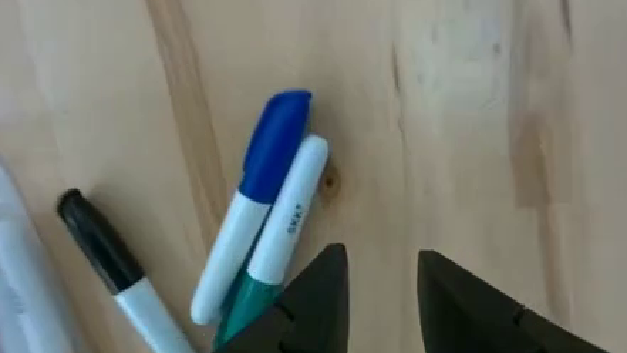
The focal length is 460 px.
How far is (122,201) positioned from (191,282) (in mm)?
36

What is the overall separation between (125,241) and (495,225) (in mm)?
124

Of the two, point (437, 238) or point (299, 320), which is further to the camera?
point (437, 238)

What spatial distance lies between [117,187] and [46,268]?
0.040 m

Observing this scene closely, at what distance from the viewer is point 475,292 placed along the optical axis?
0.258 feet

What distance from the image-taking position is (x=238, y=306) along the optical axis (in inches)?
6.05

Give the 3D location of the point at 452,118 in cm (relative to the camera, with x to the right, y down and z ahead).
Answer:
(4.2, -1.7, 13.7)

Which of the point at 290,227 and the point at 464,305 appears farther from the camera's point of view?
the point at 290,227

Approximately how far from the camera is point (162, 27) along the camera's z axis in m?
0.146

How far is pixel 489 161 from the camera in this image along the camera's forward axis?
138 mm

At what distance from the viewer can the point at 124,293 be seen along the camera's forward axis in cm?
15.8

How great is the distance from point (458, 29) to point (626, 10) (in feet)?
0.156

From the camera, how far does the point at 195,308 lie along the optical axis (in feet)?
0.513

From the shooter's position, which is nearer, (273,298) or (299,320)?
(299,320)

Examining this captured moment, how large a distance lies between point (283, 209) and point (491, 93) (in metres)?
0.073

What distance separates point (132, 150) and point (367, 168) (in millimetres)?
77

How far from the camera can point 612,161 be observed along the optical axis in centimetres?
13.3

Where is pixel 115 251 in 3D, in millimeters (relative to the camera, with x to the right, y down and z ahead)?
(-66, 25, 159)

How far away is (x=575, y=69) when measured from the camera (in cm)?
13.0

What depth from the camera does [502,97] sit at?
5.30 inches

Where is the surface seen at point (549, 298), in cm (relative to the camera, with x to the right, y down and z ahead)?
(7.7, 4.0, 14.3)
